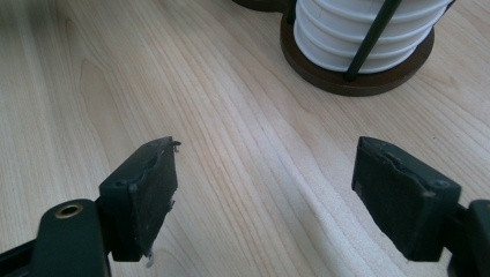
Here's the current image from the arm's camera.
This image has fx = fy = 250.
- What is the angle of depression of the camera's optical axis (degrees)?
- 67 degrees
